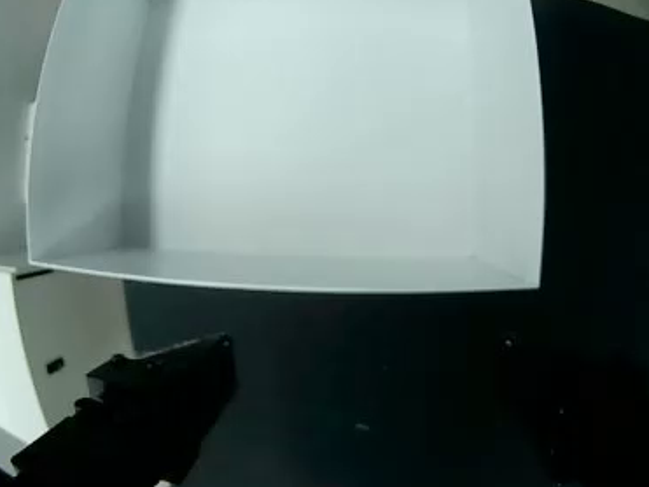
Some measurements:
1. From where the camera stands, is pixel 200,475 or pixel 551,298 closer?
Pixel 551,298.
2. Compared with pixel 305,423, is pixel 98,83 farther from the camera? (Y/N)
N.
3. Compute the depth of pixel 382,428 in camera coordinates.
14.2in.
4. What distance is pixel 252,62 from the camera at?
13.4in.
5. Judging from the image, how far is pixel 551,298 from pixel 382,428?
8.9in.
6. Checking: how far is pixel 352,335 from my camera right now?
14.0in.
